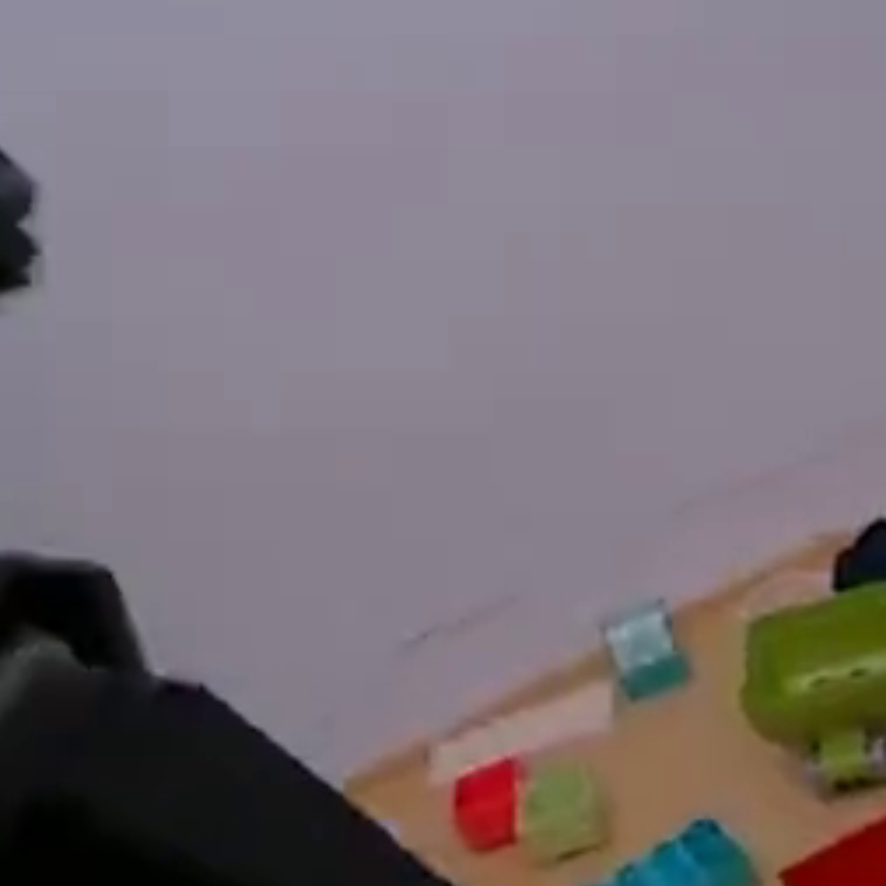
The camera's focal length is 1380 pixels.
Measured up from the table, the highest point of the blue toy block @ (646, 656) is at 1 inch.
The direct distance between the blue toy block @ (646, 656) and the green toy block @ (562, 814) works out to 4 inches.
